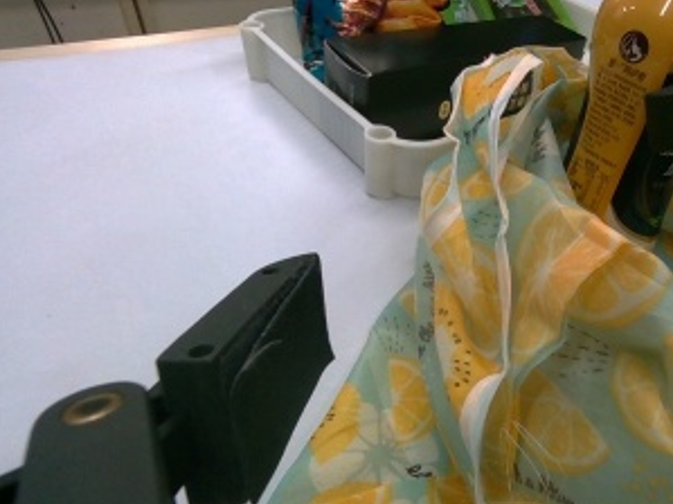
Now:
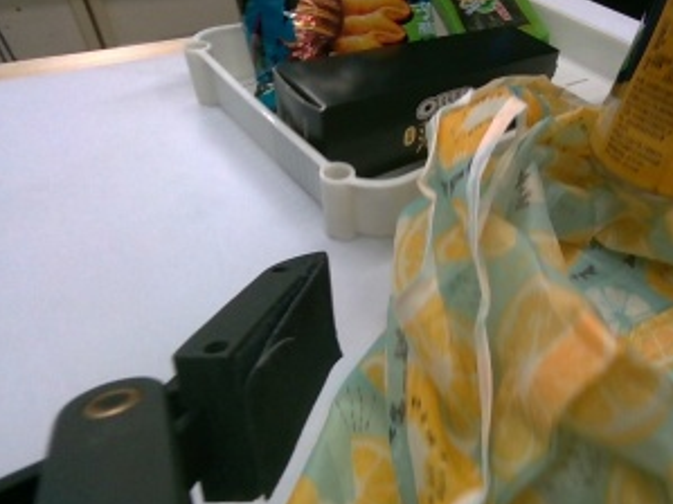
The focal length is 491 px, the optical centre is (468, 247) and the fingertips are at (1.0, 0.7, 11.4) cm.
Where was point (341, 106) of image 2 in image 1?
[385, 74]
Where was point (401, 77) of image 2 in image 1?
[439, 53]
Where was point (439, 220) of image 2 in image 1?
[462, 165]
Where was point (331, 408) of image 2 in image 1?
[370, 335]
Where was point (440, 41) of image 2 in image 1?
[474, 25]
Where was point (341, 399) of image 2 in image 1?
[378, 326]
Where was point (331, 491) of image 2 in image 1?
[371, 398]
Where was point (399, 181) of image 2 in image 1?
[434, 142]
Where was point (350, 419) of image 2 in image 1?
[387, 342]
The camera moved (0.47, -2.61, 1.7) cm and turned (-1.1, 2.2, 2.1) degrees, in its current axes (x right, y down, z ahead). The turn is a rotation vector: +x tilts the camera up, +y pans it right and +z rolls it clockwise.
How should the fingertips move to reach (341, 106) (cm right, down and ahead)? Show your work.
Same point in image 1: (385, 74)
Lens distortion: small
Corrected for the turn = (385, 74) rotated by (1.1, -2.2, -2.1) degrees = (358, 66)
Disparity in y = 66 − 106 = -40 px
Pixels from centre = 66 − 247 = -181 px
Depth = (focal length × move down − pixels from centre × move ahead) ÷ disparity = (491 × (-2.61) − (-181) × 1.7) ÷ (-40) = (-1281.51 − (-307.7)) ÷ (-40) = -973.81 ÷ (-40) = 24.3 cm
Right of the camera = (x − centre x) × depth ÷ focal length = (341 − 468) × 24.3 ÷ 491 = -6.3 cm
Down from the camera = (y − centre y) × depth ÷ focal length = (106 − 247) × 24.3 ÷ 491 = -7.0 cm
Offset = (right, down, depth) − fingertips = (-6.3, -7.0, 24.3) − (1.0, 0.7, 11.4) = (-7.3, -7.7, 12.9) cm
Is that point where the fingertips would close? no
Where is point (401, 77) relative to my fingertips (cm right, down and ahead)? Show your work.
Same point in image 1: (439, 53)
Lens distortion: small
Corrected for the turn = (439, 53) rotated by (1.1, -2.2, -2.1) degrees = (412, 43)
Disparity in y = 43 − 77 = -34 px
Pixels from centre = 43 − 247 = -204 px
Depth = (focal length × move down − pixels from centre × move ahead) ÷ disparity = (491 × (-2.61) − (-204) × 1.7) ÷ (-34) = (-1281.51 − (-346.8)) ÷ (-34) = -934.71 ÷ (-34) = 27.5 cm
Right of the camera = (x − centre x) × depth ÷ focal length = (401 − 468) × 27.5 ÷ 491 = -3.8 cm
Down from the camera = (y − centre y) × depth ÷ focal length = (77 − 247) × 27.5 ÷ 491 = -9.5 cm
Offset = (right, down, depth) − fingertips = (-3.8, -9.5, 27.5) − (1.0, 0.7, 11.4) = (-4.8, -10.2, 16.1) cm
Is that point where the fingertips would close? no
